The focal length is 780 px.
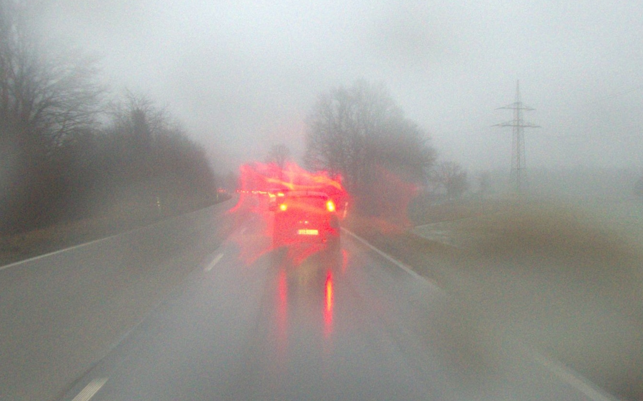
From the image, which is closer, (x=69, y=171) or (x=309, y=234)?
(x=309, y=234)

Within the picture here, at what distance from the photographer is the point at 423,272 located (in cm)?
1461

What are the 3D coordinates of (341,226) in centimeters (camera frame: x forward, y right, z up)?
(1826, 47, -57)

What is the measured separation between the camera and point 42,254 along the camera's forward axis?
17066mm

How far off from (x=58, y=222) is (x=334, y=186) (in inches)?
728

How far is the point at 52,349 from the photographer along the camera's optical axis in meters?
7.29

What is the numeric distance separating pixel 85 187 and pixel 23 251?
2210cm

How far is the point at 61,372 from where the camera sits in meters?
6.50

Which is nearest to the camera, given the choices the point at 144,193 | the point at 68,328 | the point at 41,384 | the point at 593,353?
the point at 41,384

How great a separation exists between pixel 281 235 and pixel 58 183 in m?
20.1

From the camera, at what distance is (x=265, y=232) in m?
18.1

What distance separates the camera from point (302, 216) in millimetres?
18184

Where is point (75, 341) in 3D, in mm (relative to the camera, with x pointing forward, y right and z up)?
(7644, -2426, -1331)

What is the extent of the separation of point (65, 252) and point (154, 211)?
69.3ft

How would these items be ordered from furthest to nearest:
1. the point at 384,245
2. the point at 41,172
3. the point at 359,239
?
the point at 41,172 > the point at 384,245 > the point at 359,239

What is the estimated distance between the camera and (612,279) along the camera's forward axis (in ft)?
128

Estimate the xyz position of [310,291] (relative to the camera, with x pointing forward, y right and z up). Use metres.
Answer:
(18.12, -0.26, -2.03)

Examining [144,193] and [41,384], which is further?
[144,193]

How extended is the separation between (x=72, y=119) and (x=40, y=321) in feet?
111

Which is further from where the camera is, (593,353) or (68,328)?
(68,328)

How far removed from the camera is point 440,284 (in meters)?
13.4

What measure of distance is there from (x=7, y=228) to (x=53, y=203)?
667 centimetres

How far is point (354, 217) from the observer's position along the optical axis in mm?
18221
